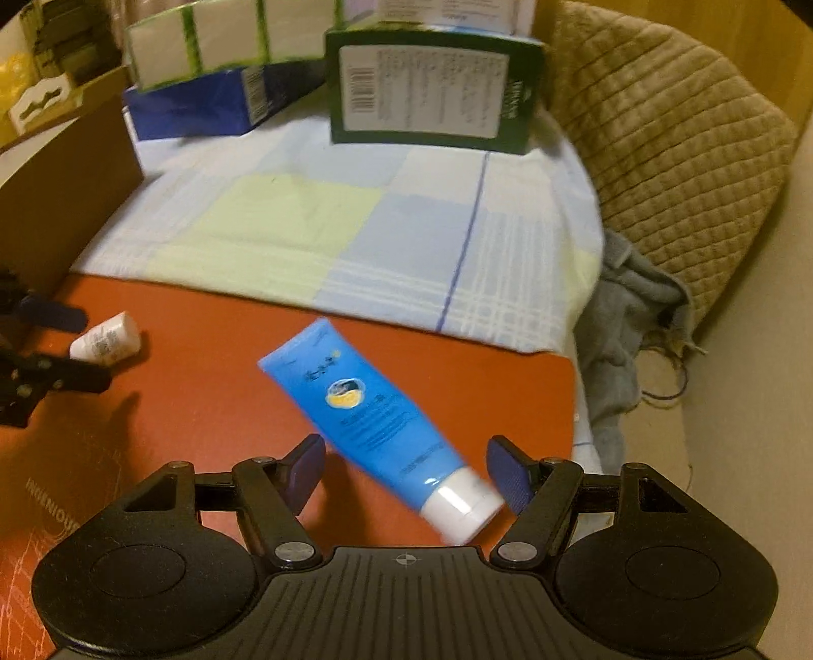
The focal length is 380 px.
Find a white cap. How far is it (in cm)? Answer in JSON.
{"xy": [463, 503], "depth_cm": 13.4}
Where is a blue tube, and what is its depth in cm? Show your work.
Position in the image: (366, 406)
Edge pixels: (352, 464), (413, 401)
Size in the image = √((413 - 352)² + (464 - 401)²) = 88 px
Real size ≈ 4.1 cm
Depth = focal length × real size / size in the image = 380 × 4.1 / 88 = 17.7 cm
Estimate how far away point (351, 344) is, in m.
0.211
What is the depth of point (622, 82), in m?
0.345
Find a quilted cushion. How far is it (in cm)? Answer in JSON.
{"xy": [661, 127], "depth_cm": 36.5}
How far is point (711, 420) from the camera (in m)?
0.547
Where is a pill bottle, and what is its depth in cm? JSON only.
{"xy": [104, 340], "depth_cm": 17.9}
